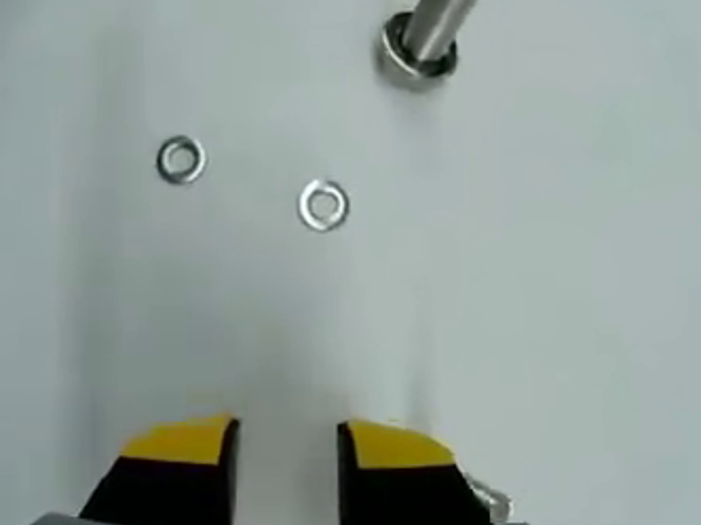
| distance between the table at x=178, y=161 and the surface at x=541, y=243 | 0.16 meters |
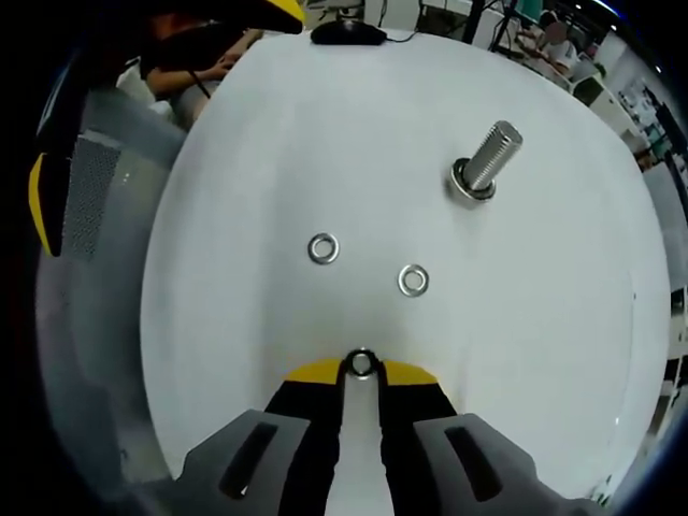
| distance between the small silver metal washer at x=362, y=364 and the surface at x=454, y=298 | 0.07 meters |
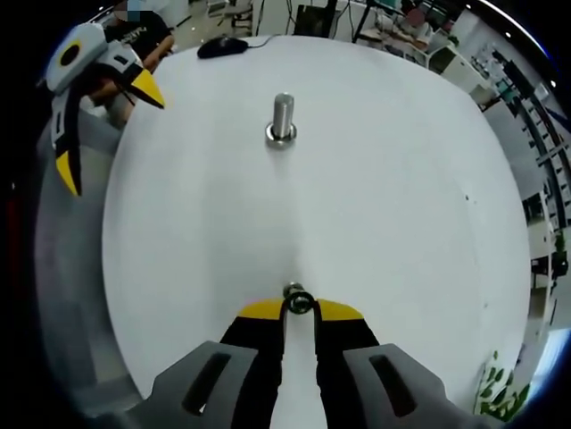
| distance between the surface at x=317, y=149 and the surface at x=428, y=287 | 0.23 meters |
